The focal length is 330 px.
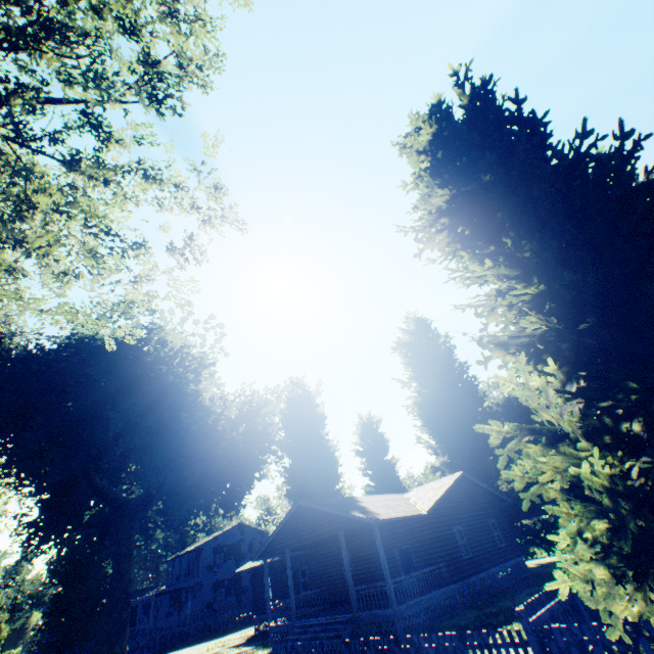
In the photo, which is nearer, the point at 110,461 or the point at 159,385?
the point at 159,385

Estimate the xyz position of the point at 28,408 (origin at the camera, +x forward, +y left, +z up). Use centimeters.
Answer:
(2556, 2337, -635)

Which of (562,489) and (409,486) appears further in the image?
(409,486)

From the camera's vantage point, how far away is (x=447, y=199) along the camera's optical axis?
351 inches

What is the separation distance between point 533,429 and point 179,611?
5080 centimetres

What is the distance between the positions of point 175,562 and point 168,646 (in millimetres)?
14322

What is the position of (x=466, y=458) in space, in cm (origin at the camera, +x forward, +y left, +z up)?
(2959, -1262, -1188)

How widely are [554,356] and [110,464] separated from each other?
137 ft

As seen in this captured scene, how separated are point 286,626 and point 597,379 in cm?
2172

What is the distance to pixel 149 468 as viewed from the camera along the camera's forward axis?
78.1 ft

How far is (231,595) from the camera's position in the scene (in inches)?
1542

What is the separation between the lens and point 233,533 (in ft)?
141

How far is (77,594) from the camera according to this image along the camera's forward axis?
822 inches

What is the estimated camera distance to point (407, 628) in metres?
14.4

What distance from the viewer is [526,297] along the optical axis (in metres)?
6.89

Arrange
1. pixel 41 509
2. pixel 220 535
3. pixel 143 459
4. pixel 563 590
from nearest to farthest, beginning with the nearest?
pixel 563 590 → pixel 143 459 → pixel 41 509 → pixel 220 535

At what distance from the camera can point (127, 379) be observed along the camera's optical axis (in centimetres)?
2530

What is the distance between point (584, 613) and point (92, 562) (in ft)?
89.3

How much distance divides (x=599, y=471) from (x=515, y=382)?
1679 millimetres

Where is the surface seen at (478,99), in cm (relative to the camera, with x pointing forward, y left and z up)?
(1027, -476, 714)

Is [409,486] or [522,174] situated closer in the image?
[522,174]

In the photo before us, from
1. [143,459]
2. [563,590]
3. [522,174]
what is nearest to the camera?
[563,590]

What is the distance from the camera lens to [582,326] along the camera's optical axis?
5805 mm
